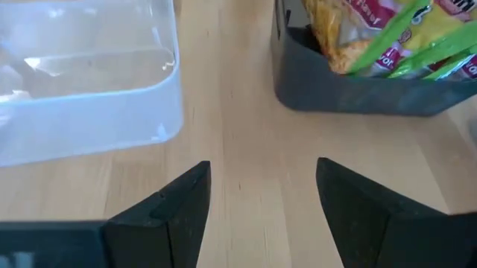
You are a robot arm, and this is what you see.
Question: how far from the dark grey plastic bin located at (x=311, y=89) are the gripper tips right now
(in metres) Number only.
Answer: 0.125

